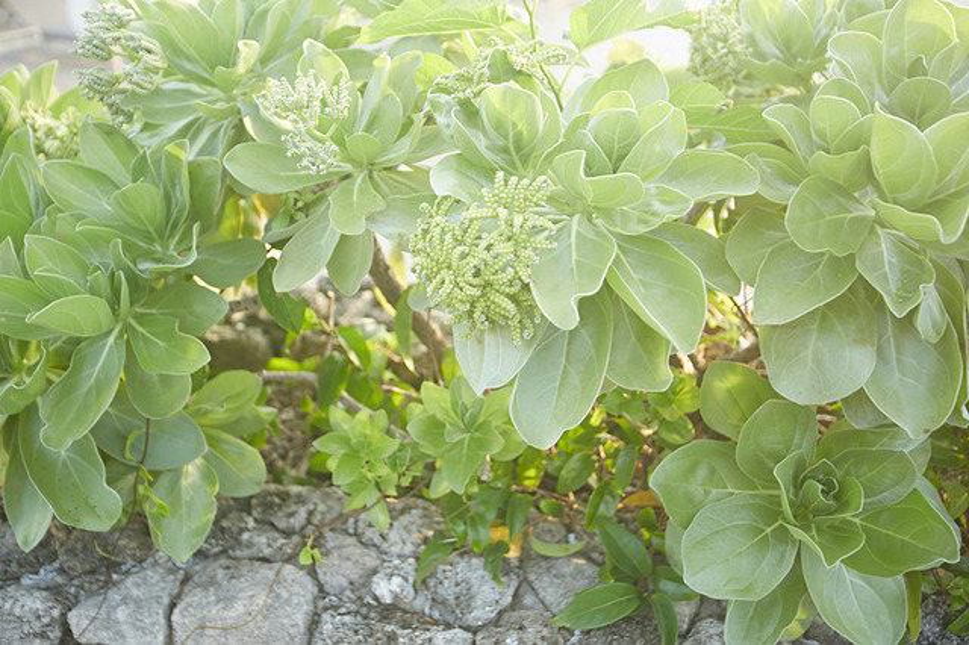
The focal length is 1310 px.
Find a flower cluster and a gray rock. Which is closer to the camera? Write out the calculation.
Flower cluster: at (485, 256), depth ≈ 106.1 cm
Gray rock: at (470, 591), depth ≈ 144.1 cm
Comparison: 106.1 < 144.1
Closer: flower cluster
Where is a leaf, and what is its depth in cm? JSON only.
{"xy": [562, 376], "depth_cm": 116.1}
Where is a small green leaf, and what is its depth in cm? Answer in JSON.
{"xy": [600, 606], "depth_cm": 135.2}
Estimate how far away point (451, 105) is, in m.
1.182
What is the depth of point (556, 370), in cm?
116.4
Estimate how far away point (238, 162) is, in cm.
123.3
